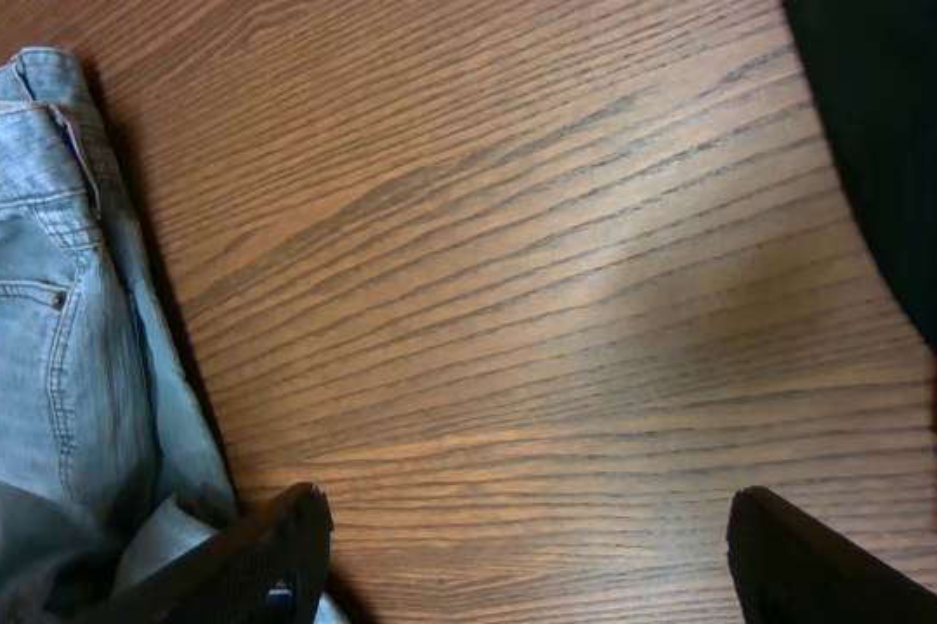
Only counting the approach direction, the denim located at <99, 453> is forward of the fingertip plane by 158 millimeters.
To reach the denim located at <99, 453>, the hand has to go left.
